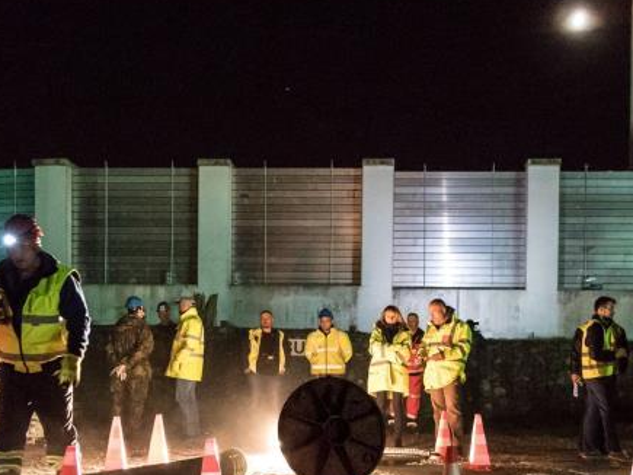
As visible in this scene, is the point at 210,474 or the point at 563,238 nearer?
the point at 210,474

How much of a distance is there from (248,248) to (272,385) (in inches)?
238

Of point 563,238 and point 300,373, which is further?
point 563,238

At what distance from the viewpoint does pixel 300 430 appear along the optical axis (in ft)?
25.1

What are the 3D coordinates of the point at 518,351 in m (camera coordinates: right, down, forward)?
(3.62, 2.05, 18.46)

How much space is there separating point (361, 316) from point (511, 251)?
10.9ft

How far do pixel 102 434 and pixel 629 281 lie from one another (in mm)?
11343

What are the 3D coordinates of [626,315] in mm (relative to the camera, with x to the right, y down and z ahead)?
(6189, 1562, 20674)

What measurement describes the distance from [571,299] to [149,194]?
28.7ft

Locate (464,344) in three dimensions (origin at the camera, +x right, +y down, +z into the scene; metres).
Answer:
(1.73, 1.25, 11.95)

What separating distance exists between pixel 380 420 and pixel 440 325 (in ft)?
14.8

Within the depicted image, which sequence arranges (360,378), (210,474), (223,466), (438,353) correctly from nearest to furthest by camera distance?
(210,474)
(223,466)
(438,353)
(360,378)

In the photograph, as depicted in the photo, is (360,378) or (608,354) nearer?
(608,354)

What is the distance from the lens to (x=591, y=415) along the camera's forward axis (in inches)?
490

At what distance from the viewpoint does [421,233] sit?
2080 cm

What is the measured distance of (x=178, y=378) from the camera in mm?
14463

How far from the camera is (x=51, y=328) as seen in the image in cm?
678

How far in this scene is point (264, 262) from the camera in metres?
20.9

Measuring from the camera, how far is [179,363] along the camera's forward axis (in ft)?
46.9

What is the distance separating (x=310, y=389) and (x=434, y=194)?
13.6m

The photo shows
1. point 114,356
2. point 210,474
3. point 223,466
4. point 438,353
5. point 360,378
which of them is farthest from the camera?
point 360,378

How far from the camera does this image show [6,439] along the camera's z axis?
6722 millimetres

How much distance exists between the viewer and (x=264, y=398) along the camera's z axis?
1519 centimetres
